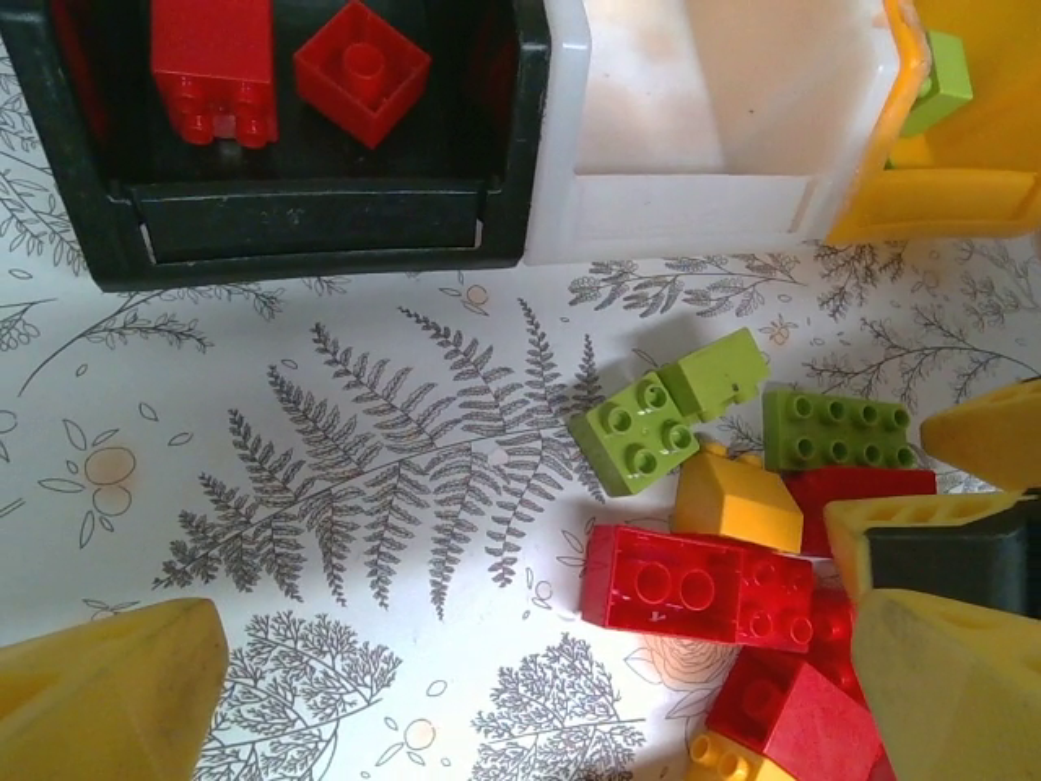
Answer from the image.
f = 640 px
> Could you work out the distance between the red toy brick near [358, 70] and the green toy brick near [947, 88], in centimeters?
25.3 centimetres.
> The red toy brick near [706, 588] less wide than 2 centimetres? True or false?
False.
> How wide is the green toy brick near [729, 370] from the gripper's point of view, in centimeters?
2.1 centimetres.
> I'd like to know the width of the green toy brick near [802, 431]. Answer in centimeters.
2.6 centimetres.
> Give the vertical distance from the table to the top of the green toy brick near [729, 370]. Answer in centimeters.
3.2 centimetres.
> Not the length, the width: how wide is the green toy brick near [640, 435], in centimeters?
3.5 centimetres.
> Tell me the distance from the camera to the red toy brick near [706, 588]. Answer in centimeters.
20.7 centimetres.
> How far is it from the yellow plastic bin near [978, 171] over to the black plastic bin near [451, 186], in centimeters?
21.6 centimetres.
